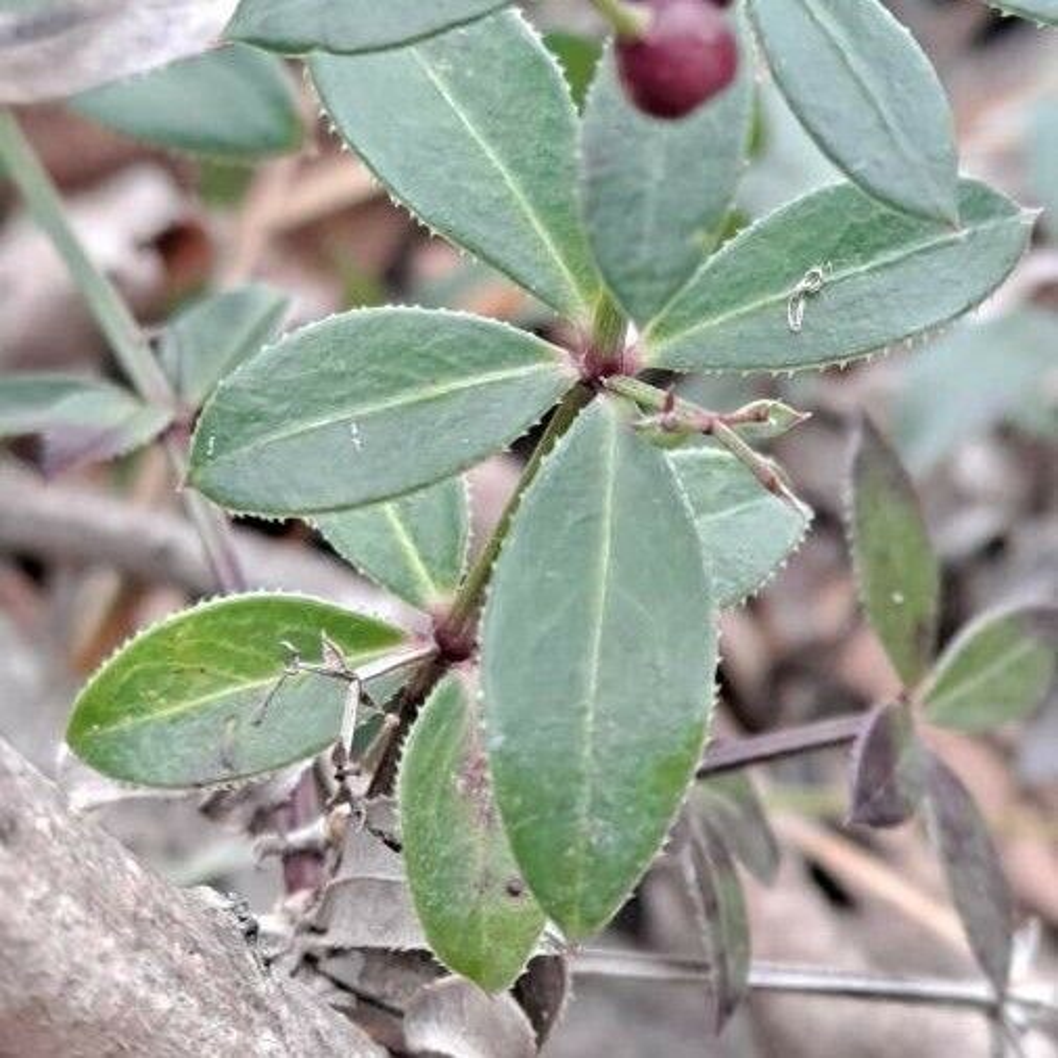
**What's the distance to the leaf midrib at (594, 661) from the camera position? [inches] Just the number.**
7.0

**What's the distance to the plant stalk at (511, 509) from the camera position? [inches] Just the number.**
7.6

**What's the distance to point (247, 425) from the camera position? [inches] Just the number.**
7.4

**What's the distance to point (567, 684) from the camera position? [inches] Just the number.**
7.0

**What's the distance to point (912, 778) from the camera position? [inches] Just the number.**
9.5

